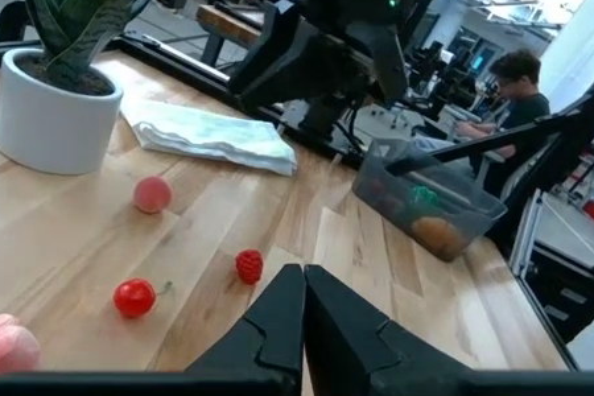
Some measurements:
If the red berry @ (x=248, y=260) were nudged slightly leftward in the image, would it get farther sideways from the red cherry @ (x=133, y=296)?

No.

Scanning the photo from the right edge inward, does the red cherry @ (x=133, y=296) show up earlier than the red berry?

No.

